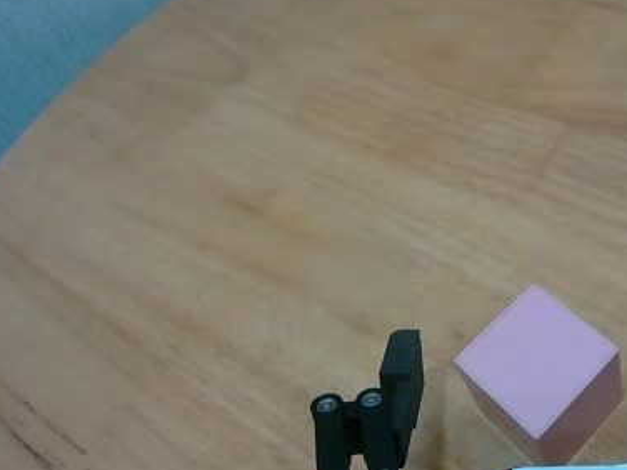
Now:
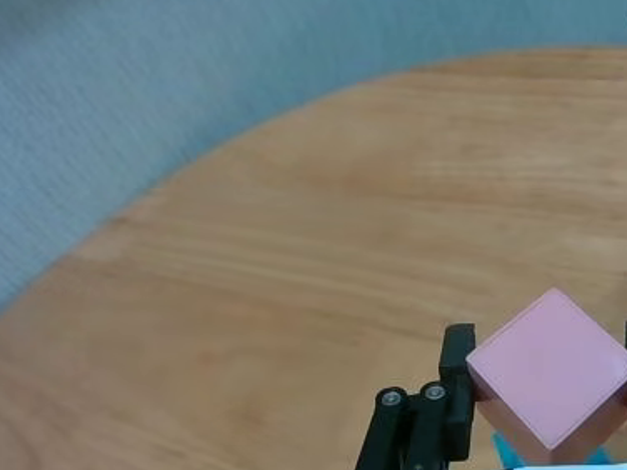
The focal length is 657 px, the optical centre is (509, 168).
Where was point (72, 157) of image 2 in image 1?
out of view
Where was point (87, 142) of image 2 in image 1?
out of view
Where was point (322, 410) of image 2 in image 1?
[520, 55]
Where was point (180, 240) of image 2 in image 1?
out of view
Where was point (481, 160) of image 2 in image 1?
out of view
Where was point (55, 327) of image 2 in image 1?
out of view
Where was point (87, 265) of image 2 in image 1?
out of view
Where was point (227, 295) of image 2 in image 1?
out of view
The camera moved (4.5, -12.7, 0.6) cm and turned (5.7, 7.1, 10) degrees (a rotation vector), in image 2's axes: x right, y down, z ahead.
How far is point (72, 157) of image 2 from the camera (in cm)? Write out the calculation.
In image 1: out of view, so can't triangulate
Estimated depth ≈ 39.4 cm
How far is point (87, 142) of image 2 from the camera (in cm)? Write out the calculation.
In image 1: out of view, so can't triangulate
Estimated depth ≈ 39.8 cm
